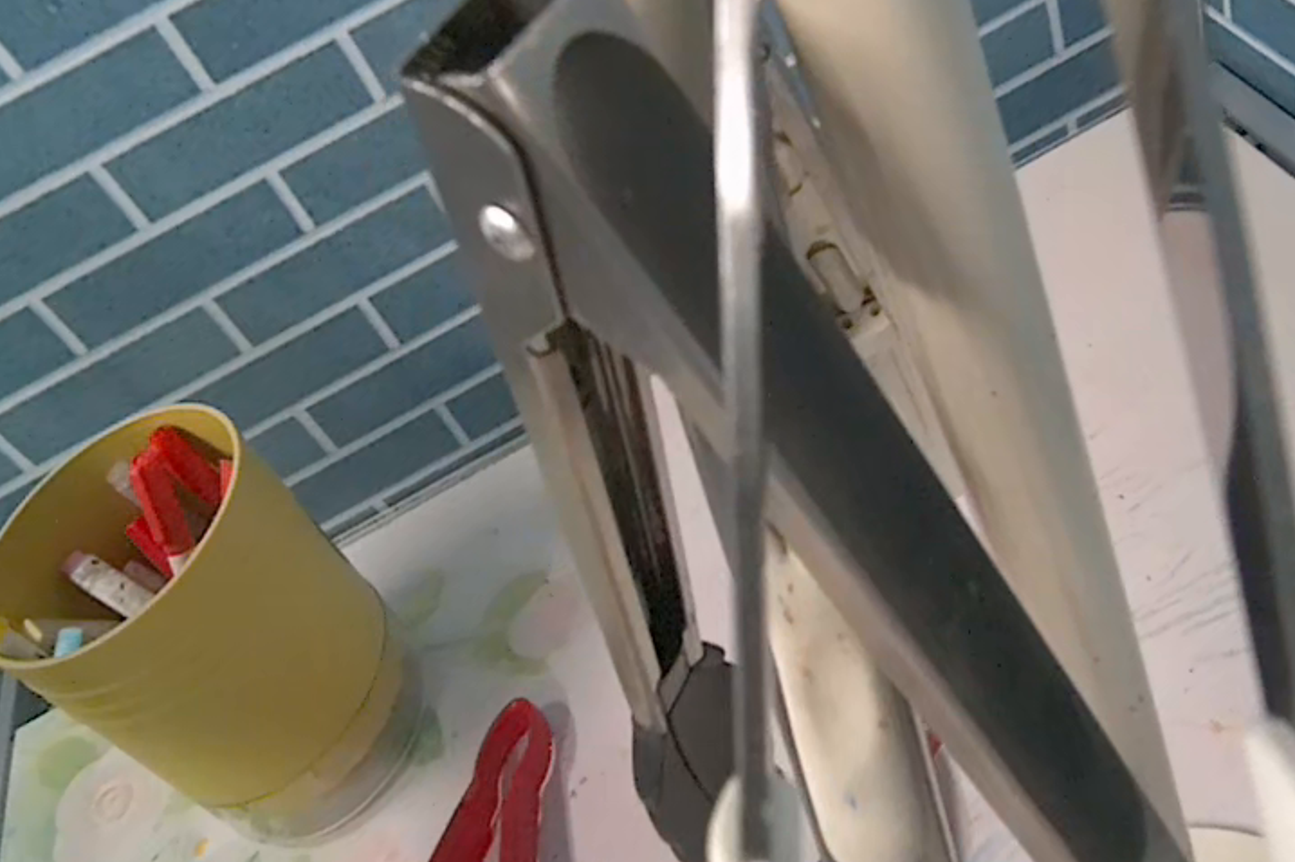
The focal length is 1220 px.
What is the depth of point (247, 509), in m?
0.467
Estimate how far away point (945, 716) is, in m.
0.137
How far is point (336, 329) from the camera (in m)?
0.653
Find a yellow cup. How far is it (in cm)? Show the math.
Location: (242, 691)
Endpoints: (46, 476), (369, 799)
Size in the image = √((369 − 46)² + (799 − 476)²) = 457 px
Real size ≈ 18.7 cm
Distance from the camera = focal length × real size / size in the image = 1220 × 18.7 / 457 = 49.9 cm
